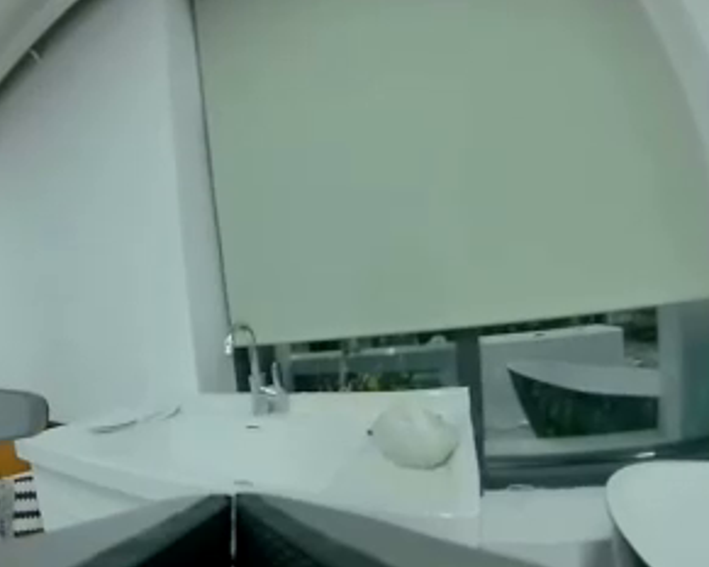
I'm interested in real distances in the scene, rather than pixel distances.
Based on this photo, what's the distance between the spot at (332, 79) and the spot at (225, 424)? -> 113.3 cm
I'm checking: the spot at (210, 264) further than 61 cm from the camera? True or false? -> True
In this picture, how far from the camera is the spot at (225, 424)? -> 91.6 cm
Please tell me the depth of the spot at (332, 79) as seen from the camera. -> 115.8 cm
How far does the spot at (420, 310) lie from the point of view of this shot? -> 108.9 cm
